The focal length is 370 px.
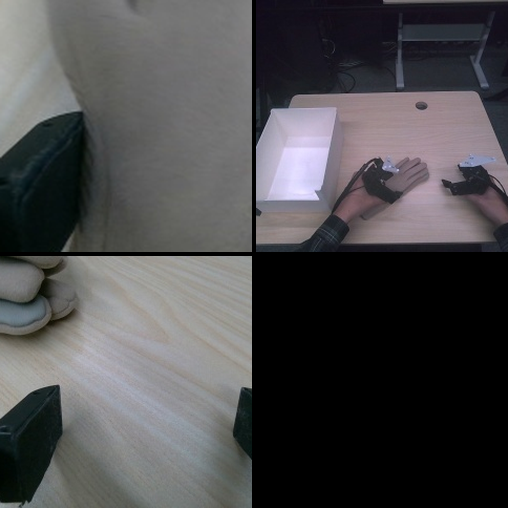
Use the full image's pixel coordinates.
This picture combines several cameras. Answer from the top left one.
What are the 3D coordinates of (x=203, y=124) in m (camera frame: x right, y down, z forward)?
(0.020, 0.000, 0.091)

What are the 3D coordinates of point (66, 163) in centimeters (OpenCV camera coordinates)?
(-1.3, 0.8, 8.6)

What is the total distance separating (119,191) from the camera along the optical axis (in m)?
0.092

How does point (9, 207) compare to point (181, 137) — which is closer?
point (9, 207)

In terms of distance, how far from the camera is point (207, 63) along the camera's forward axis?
0.095 metres

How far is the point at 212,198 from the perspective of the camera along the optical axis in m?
0.086

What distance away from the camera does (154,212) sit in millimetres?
88

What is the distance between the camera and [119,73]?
0.324 feet

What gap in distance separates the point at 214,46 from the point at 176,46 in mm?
10

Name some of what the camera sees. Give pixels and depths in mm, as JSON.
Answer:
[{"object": "glove", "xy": [205, 119], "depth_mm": 92}]

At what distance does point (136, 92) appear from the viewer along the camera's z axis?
97 millimetres

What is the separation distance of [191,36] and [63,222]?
0.057 metres

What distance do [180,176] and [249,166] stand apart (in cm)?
1.7

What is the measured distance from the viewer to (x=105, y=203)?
0.303 feet

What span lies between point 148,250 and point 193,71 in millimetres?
46

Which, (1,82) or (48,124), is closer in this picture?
(48,124)

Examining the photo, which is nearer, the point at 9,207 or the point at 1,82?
the point at 9,207

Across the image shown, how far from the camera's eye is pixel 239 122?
0.295 feet
